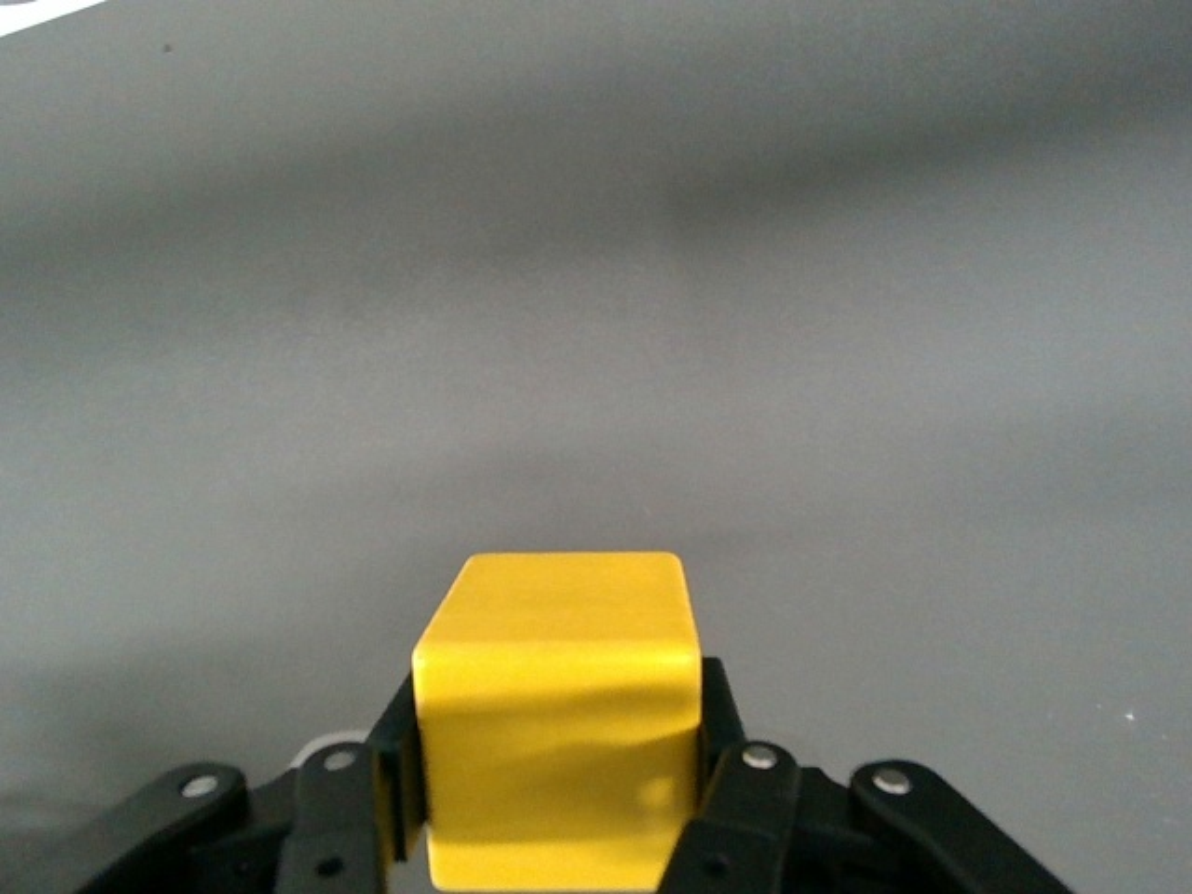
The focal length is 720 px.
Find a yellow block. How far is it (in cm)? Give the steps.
Location: (555, 660)
Endpoints: (419, 721), (699, 721)
Apparent size = 699 - 419 = 280 px
True size ~ 4.8 cm
Distance from the camera = focal length * true size / apparent size = 720 * 4.8 / 280 = 12.3 cm
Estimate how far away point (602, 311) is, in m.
0.39
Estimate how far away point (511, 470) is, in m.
0.42
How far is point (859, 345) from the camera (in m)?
0.37
